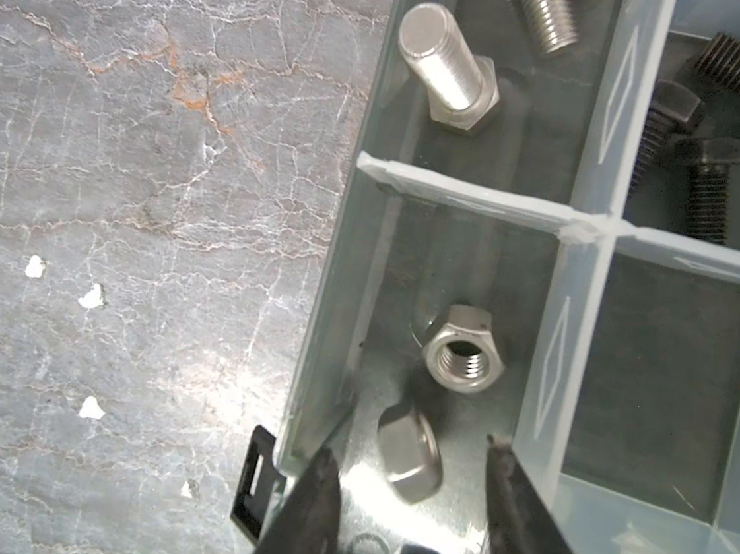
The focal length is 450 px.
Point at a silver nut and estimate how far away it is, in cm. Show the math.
Position in the image: (408, 461)
Edge pixels: (381, 458), (436, 441)
Span in pixels = sqrt((436 - 381)**2 + (458 - 441)**2) = 58 px
Actual span ~ 2.0 cm
Depth = focal length * actual span / span in pixels = 450 * 2.0 / 58 = 15.5 cm
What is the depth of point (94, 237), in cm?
18.1
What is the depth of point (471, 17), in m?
0.161
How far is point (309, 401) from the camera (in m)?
0.119
